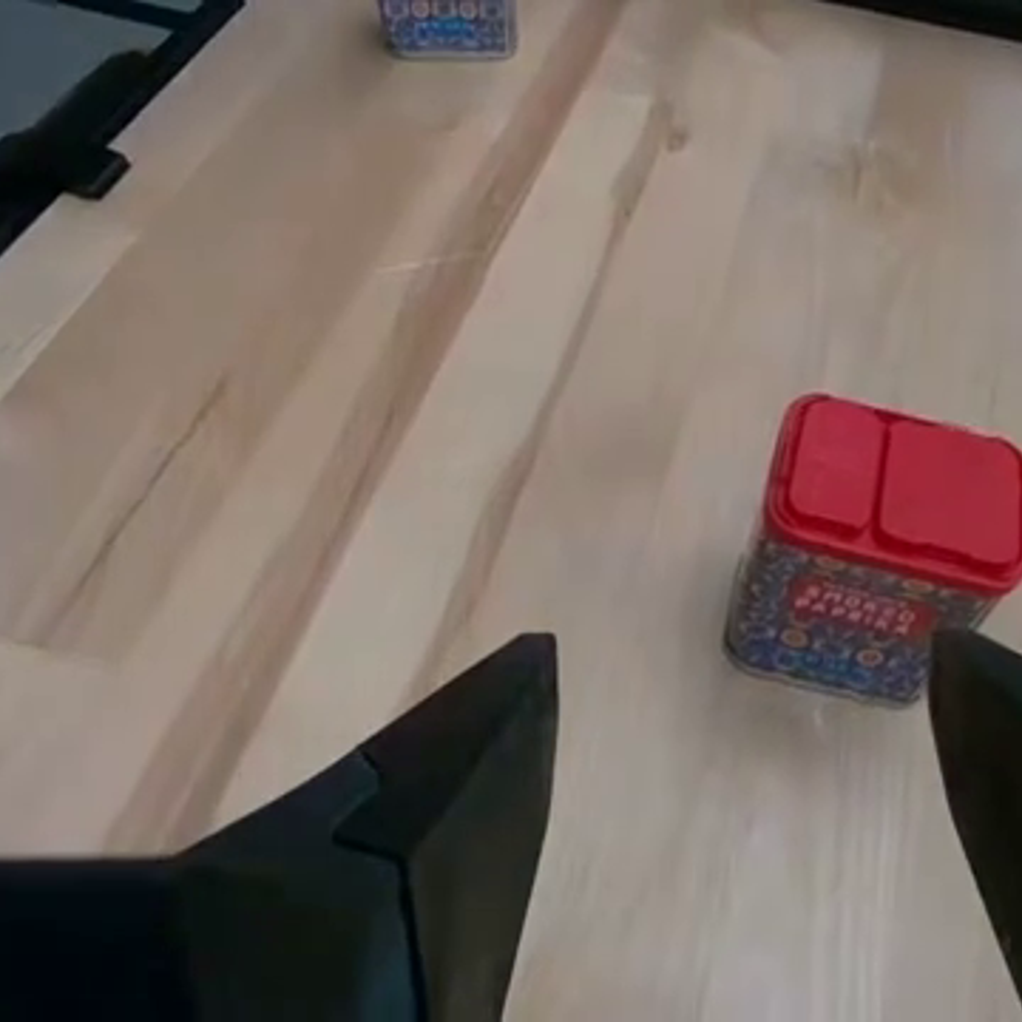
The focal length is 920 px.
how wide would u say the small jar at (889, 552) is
2.4 inches
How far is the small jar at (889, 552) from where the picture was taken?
8.7 inches
